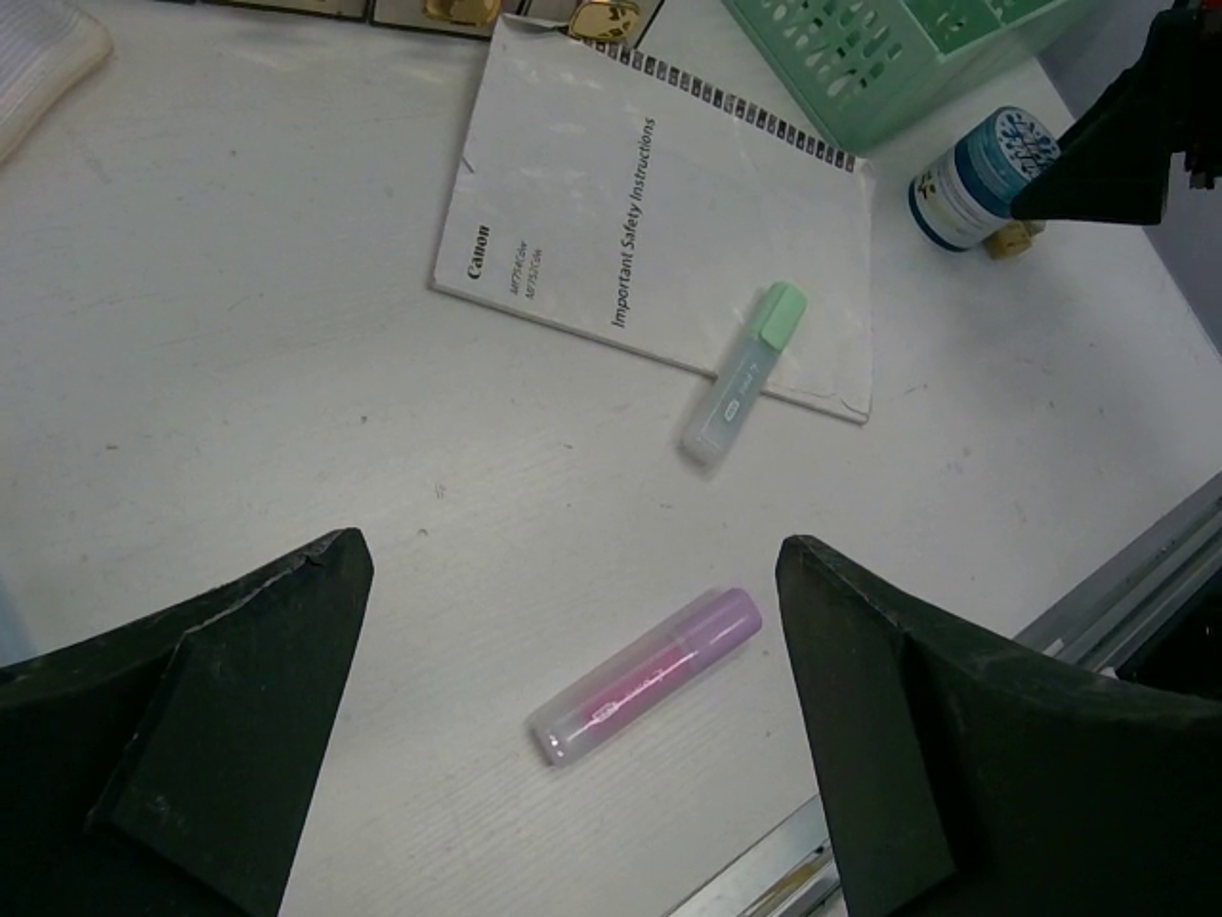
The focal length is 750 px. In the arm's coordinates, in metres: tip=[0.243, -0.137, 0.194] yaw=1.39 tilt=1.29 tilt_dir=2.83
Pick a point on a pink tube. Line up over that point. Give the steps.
Pink tube: at (646, 677)
Going straight down, the gripper lands at: (410, 657)
Offset right in the image ≈ 0.099 m
Offset up in the image ≈ -0.005 m
Image right, in the arm's axes = (cos(yaw), sin(yaw)) = (cos(1.39), sin(1.39)) = (0.180, 0.984)
Image up, in the arm's axes = (-sin(yaw), cos(yaw)) = (-0.984, 0.180)
Move = offset right * image right + offset up * image up = 0.099 * (0.180, 0.984) + (-0.005) * (-0.984, 0.180) = (0.023, 0.097) m
New position = tip + move = (0.243, -0.137) + (0.023, 0.097) = (0.266, -0.040) m
Distance to move = sqrt(0.023^2 + 0.097^2) = 0.100 m
Lined up to begin with (within 0.02 m)? 0.100 >= 0.02, so no
